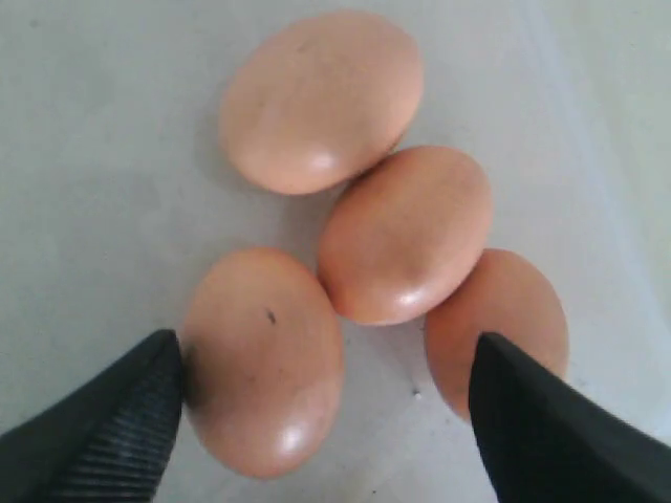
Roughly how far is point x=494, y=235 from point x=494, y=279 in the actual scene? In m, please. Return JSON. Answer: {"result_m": 0.055}
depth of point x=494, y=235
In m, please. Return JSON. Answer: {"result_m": 0.197}
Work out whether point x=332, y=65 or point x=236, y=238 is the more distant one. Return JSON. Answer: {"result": "point x=236, y=238"}
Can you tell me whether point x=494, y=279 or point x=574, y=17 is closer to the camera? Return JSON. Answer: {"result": "point x=494, y=279"}
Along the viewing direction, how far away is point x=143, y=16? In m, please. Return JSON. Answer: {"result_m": 0.147}
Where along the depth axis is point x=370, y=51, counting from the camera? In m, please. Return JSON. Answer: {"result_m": 0.122}
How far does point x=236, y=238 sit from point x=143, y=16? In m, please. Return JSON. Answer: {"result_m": 0.068}
